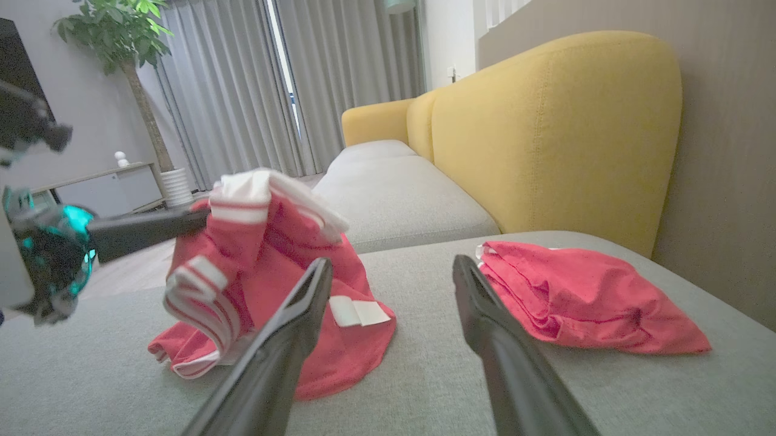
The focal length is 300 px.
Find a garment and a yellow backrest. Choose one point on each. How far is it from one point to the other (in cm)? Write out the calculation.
Garment: pixel (240, 262), depth ≈ 21.6 cm
Yellow backrest: pixel (556, 125), depth ≈ 53.4 cm
Offset across the image ≈ 46.9 cm
Depth offset = 53.4 - 21.6 = 31.8 cm
Total distance = sqrt(offset across the image^2 + depth offset^2) = sqrt(46.9^2 + 31.8^2) = 56.7 cm
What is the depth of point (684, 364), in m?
0.226
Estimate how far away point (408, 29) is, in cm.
320.1
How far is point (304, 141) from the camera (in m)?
3.577
